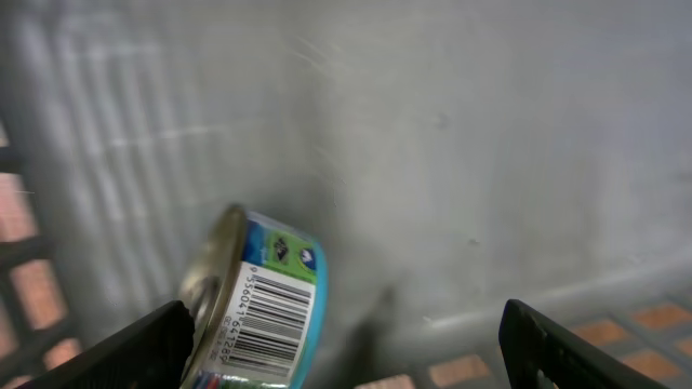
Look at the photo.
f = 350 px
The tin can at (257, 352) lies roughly 25 millimeters from the fingertips.
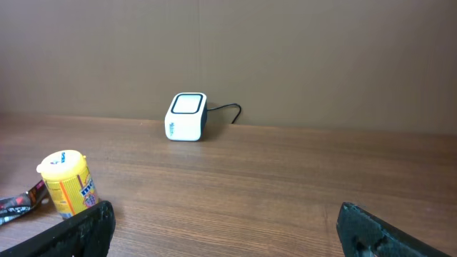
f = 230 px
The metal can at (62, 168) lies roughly 316 millimeters from the fingertips.
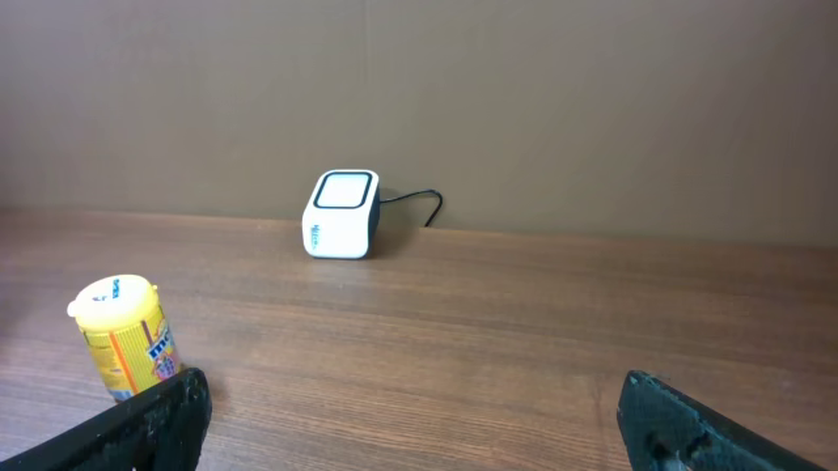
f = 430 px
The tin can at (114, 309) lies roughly 316 millimeters from the fingertips.
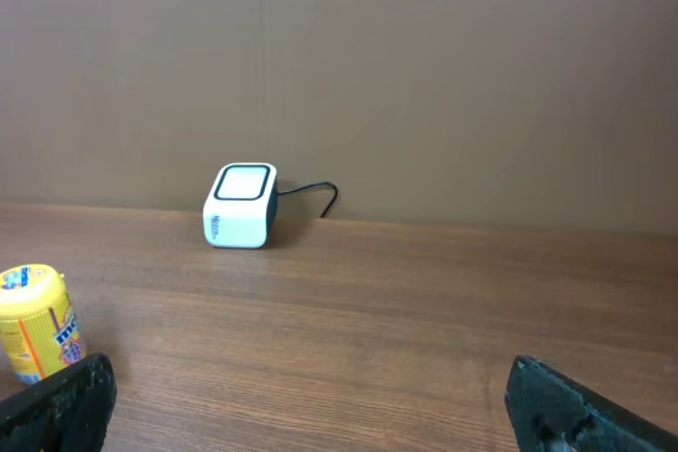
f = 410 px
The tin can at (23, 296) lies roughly 316 millimeters from the fingertips.
